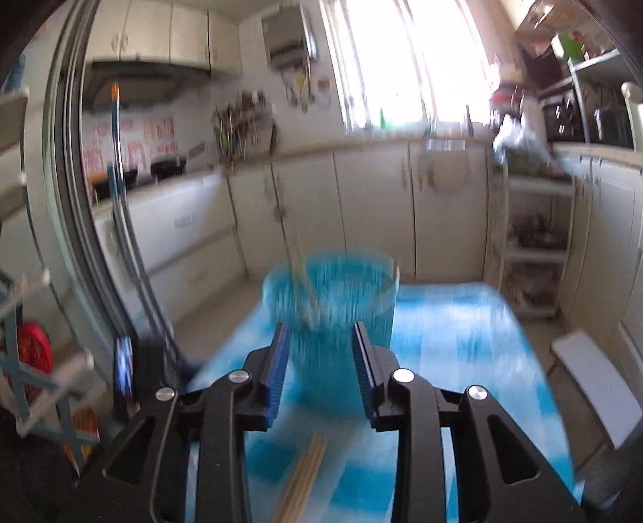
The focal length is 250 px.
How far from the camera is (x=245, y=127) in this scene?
5.451 feet

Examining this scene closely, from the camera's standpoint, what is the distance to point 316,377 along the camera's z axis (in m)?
0.223

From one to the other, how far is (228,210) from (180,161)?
0.480 metres

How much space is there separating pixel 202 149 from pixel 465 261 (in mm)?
1700

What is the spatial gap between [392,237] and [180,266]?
1109 millimetres

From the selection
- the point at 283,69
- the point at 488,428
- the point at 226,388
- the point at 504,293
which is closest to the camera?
the point at 488,428

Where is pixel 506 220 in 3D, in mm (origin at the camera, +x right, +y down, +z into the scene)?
(700, -184, 730)

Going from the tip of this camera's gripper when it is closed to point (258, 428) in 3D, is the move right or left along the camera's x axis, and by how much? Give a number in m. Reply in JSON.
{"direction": "left", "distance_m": 0.020}

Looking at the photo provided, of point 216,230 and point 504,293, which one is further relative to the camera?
point 216,230

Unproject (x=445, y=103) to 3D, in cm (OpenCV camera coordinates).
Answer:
(82.9, -110.3, 121.8)

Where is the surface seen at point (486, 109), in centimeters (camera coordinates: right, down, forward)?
(109.7, -106.3, 110.5)

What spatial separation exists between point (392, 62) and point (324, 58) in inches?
19.35

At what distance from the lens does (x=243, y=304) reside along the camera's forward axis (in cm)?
141.6

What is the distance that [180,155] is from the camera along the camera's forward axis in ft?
5.273

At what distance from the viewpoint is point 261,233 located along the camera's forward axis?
1496 mm

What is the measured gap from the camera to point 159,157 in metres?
1.432

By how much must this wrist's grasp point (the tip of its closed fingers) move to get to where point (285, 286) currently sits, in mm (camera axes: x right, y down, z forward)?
(-39, -18, 132)

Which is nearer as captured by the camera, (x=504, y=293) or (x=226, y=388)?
(x=226, y=388)

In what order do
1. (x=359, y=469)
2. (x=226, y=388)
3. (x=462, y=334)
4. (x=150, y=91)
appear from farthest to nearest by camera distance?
(x=150, y=91) → (x=462, y=334) → (x=359, y=469) → (x=226, y=388)

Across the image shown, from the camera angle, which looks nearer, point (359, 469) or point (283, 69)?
point (359, 469)

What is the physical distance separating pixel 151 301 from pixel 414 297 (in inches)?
25.77

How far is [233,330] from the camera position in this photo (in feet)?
3.889

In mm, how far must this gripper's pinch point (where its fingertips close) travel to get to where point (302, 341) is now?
78

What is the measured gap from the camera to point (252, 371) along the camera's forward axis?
82 millimetres

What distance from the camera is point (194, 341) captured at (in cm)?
113.2

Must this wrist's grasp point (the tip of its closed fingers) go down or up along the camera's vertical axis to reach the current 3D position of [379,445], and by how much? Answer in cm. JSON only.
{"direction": "down", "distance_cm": 15.5}

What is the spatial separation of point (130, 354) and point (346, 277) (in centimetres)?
25.1
